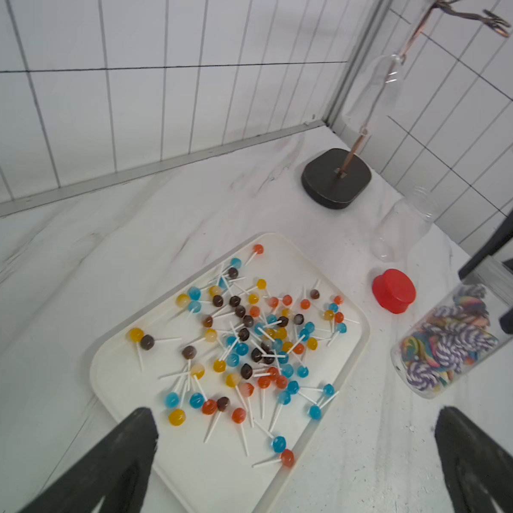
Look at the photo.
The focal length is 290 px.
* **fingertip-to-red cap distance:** 16.1 in.
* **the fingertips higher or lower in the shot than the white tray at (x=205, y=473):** Higher.
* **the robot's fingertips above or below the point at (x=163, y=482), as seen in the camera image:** Above.
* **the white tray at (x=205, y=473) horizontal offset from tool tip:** 3.1 in left.
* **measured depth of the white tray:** 10.6 in.
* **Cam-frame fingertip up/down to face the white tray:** Down.
